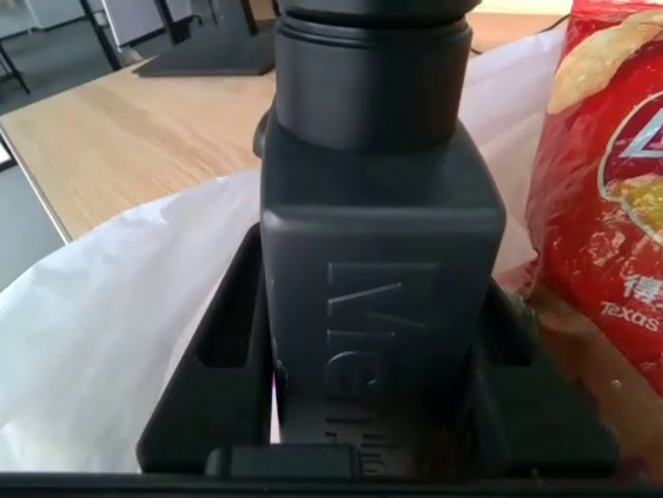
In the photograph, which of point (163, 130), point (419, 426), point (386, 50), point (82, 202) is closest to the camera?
point (386, 50)

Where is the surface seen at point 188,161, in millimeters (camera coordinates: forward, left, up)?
(388, 123, 75)

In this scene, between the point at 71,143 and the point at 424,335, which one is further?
the point at 71,143

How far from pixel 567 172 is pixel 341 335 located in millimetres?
104

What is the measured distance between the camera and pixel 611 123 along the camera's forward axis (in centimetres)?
13.5

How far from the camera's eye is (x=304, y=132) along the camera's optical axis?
0.07 meters

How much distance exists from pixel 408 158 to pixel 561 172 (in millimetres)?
96

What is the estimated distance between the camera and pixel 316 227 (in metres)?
0.06

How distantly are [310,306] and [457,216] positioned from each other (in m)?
0.03

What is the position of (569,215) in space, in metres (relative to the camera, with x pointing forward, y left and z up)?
(0.135, -0.070, 0.010)

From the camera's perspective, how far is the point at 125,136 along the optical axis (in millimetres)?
460

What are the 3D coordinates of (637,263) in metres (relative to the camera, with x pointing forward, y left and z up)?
(0.111, -0.073, -0.004)

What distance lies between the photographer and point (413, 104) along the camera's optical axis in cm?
6.9

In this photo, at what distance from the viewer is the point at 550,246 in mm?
139

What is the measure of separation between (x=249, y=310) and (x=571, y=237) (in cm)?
9.5

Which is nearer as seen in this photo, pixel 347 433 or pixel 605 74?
pixel 347 433

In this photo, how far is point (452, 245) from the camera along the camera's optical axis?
0.07 meters

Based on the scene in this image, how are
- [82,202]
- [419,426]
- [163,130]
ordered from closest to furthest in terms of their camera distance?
[419,426]
[82,202]
[163,130]

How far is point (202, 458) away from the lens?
6.4 centimetres

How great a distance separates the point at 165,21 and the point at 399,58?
112.7 centimetres

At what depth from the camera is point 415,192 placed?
0.07 m

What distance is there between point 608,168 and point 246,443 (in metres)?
0.12
